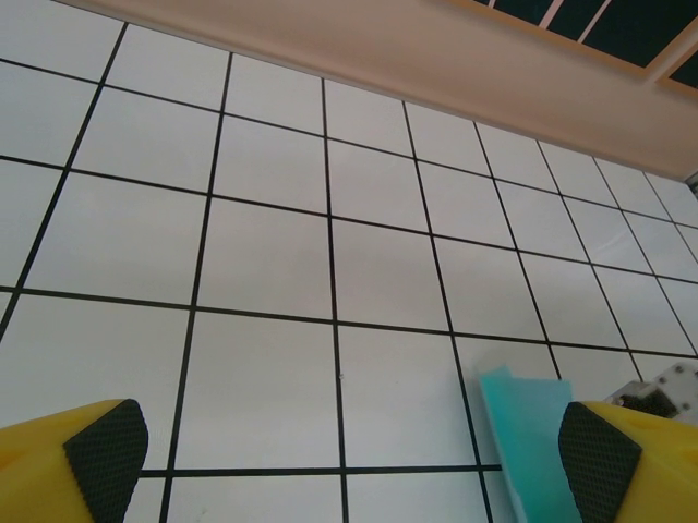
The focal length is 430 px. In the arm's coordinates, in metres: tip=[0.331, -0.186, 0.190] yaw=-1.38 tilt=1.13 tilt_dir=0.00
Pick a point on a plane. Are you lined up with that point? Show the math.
Plane: at (526, 437)
Spot straight below the gripper: (226, 511)
Gap right in the image ~ 0.208 m
Gap up in the image ~ 0.056 m
Image right, in the arm's axes = (cos(yaw), sin(yaw)) = (cos(-1.38), sin(-1.38)) = (0.190, -0.982)
Image up, in the arm's axes = (-sin(yaw), cos(yaw)) = (0.982, 0.190)
Move = gap right * image right + gap up * image up = 0.208 * (0.190, -0.982) + 0.056 * (0.982, 0.190) = (0.095, -0.194) m
Goal = tip + move = (0.331, -0.186) + (0.095, -0.194) = (0.426, -0.380) m
Length of the move = sqrt(0.095**2 + (-0.194)**2) = 0.216 m
Lined up (within 0.02 m)? 0.216 >= 0.02, so no
